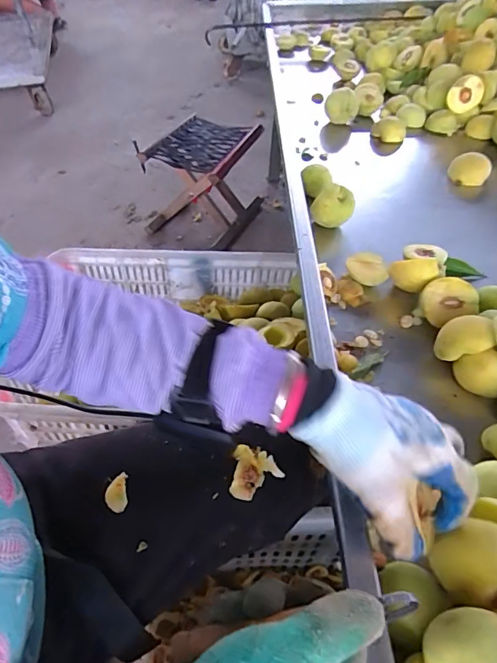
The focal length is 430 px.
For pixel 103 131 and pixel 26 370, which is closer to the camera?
pixel 26 370

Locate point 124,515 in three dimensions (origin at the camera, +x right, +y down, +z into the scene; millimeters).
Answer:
(-111, 163, 366)

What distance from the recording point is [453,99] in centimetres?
81.1

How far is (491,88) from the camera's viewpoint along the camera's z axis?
814mm

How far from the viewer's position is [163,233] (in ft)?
4.077

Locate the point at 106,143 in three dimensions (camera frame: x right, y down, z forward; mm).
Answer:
(-542, -708, 1591)

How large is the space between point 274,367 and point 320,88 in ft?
2.892

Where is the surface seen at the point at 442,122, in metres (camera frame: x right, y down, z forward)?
(0.346, -0.379, 0.828)

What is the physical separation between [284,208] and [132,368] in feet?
3.570

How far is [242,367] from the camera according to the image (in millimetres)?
272

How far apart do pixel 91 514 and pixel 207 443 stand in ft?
0.392

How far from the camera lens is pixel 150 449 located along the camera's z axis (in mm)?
390

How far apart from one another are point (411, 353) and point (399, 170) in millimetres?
406

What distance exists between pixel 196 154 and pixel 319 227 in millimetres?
599

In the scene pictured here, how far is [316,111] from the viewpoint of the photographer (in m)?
0.863

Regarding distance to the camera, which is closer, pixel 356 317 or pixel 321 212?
pixel 356 317

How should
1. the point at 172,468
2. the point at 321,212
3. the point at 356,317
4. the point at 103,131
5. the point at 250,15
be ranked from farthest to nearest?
the point at 250,15 > the point at 103,131 > the point at 321,212 > the point at 356,317 > the point at 172,468

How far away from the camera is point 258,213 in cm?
128.4

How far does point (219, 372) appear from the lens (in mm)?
271

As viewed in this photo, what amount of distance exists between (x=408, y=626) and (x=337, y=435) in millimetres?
146

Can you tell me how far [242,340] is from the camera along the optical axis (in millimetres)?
273

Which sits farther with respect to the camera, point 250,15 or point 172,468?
point 250,15

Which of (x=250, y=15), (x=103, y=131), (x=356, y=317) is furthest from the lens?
(x=250, y=15)
